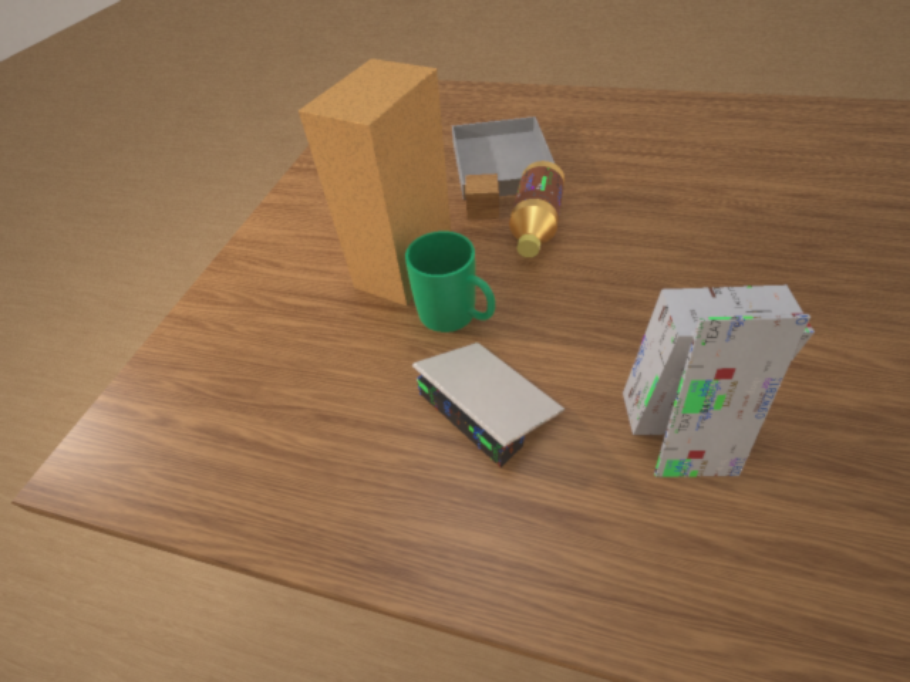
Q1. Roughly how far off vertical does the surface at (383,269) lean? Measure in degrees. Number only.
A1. 0

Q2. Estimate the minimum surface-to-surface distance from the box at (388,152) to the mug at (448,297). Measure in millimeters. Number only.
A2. 12

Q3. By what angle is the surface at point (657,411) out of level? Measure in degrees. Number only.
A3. 90

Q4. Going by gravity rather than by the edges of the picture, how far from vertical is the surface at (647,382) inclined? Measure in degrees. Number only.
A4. 0

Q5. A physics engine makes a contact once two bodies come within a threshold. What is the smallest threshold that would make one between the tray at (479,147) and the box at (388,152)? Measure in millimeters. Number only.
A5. 111

